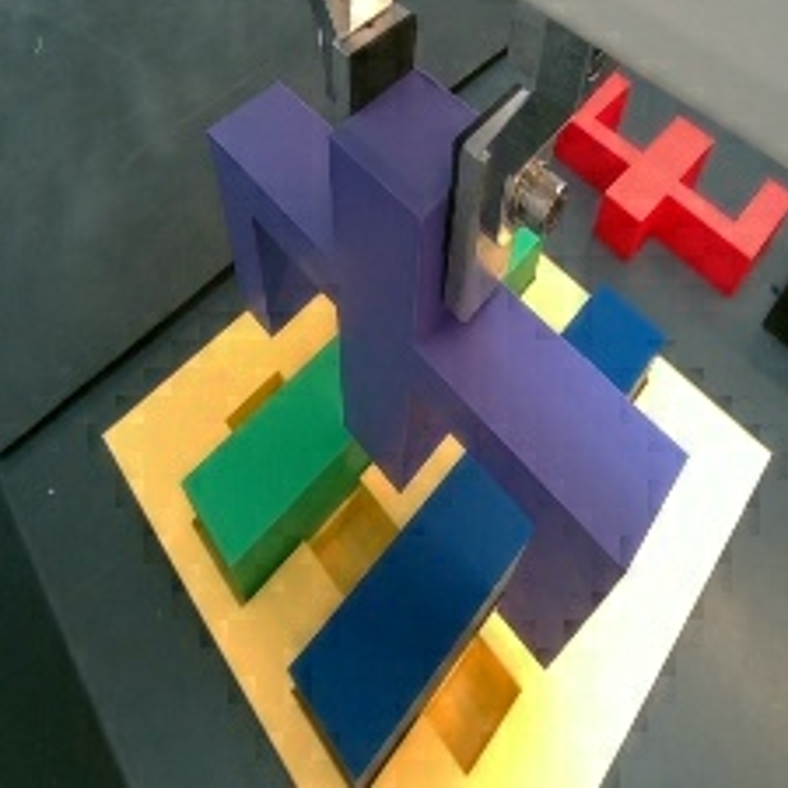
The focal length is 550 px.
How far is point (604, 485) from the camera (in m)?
0.13
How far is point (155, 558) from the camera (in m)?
0.29
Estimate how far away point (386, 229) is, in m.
0.13
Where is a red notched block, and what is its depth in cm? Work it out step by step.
Pixel: (649, 190)
Edges: (618, 255), (702, 134)
Size in the image = sqrt((702 - 618)**2 + (255 - 134)**2) = 147 px
Actual size ~ 10.1 cm
Distance = focal length * actual size / size in the image = 550 * 10.1 / 147 = 37.8 cm
